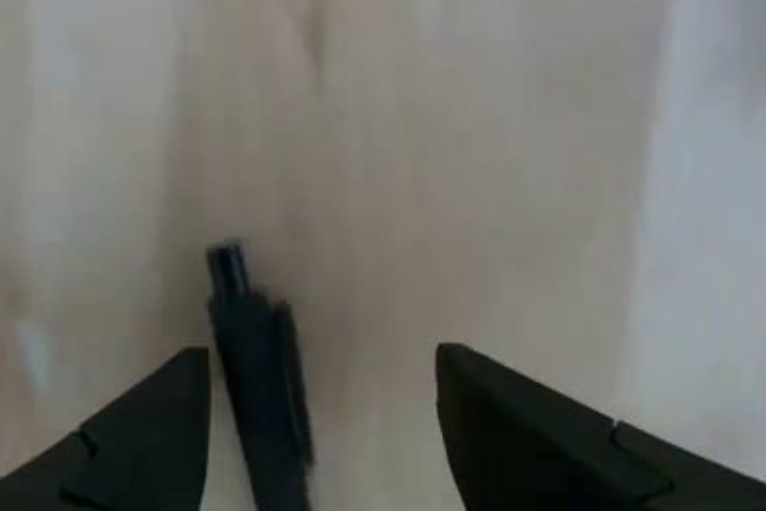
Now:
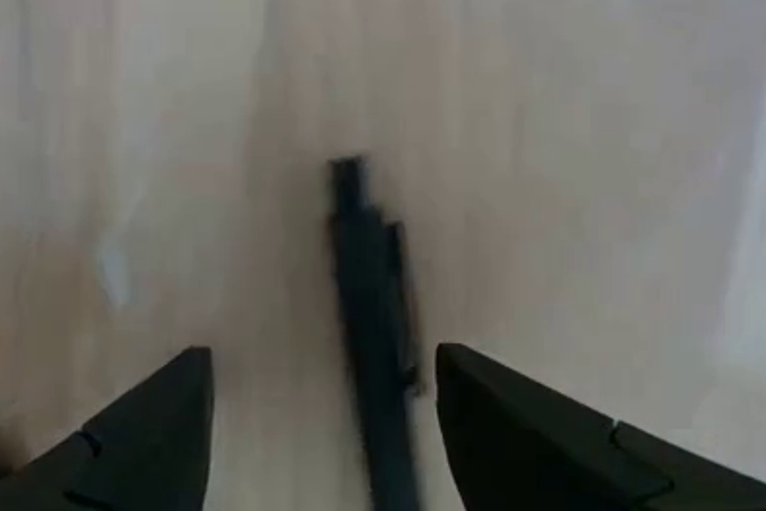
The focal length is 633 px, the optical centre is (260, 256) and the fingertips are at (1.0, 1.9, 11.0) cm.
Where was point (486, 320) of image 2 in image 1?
[374, 405]
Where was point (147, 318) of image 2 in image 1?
[65, 402]
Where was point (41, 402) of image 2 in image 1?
out of view
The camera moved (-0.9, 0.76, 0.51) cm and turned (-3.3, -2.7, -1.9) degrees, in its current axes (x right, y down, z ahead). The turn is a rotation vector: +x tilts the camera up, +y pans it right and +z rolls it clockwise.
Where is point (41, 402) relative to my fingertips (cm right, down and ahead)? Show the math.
Match in image 1: out of view, so can't triangulate
Depth ≈ 11.3 cm
Right of the camera = (x − centre x) × depth ÷ focal length = (41 − 260) × 11.3 ÷ 633 = -3.9 cm
Down from the camera = (y − centre y) × depth ÷ focal length = (402 − 256) × 11.3 ÷ 633 = 2.6 cm
From the fingertips = (right, down, depth) − fingertips = (-3.9, 2.6, 11.3) − (1.0, 1.9, 11.0) = (-4.9, 0.7, 0.3) cm
Between the fingers? maybe
